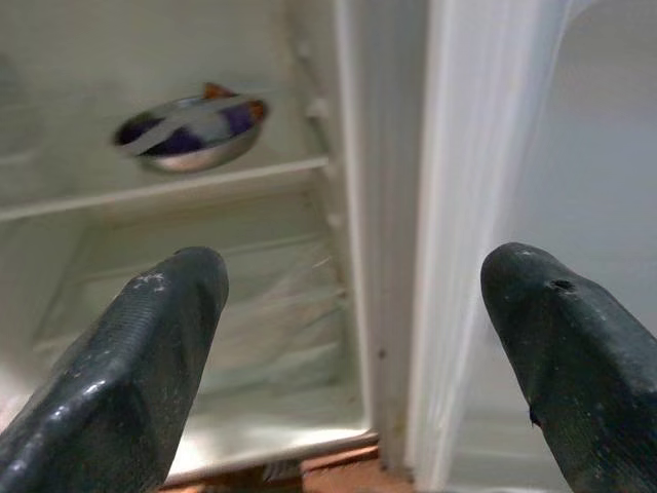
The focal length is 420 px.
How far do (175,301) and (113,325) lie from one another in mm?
10

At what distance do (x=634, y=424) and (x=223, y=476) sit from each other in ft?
2.38

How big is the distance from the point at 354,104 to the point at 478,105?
0.11 meters

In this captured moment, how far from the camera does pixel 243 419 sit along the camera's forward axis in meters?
0.65

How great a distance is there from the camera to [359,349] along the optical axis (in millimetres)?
491

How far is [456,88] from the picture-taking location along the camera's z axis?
16.0 cm

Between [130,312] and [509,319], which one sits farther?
[509,319]

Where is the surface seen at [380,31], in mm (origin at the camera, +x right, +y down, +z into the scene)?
(26, -114, 218)

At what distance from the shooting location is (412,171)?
0.27 m

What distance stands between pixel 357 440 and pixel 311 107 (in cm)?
48.0

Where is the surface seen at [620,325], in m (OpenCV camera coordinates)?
(0.045, 0.012, 0.064)

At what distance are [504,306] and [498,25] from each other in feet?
0.33

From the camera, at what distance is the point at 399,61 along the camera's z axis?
228 millimetres

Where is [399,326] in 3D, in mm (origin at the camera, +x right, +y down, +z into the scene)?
(62, 70, 370)

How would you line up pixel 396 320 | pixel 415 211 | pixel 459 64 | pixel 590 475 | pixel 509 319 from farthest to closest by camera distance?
pixel 396 320, pixel 415 211, pixel 459 64, pixel 509 319, pixel 590 475

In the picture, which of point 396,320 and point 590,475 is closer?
point 590,475

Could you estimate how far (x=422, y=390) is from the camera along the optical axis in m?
0.34

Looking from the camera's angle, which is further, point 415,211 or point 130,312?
point 415,211

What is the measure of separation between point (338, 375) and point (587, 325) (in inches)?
24.93

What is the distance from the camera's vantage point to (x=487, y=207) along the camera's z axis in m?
0.18

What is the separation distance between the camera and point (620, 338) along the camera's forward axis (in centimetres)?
6.1

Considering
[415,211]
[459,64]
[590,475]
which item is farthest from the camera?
[415,211]

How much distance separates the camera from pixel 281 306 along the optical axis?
540 millimetres
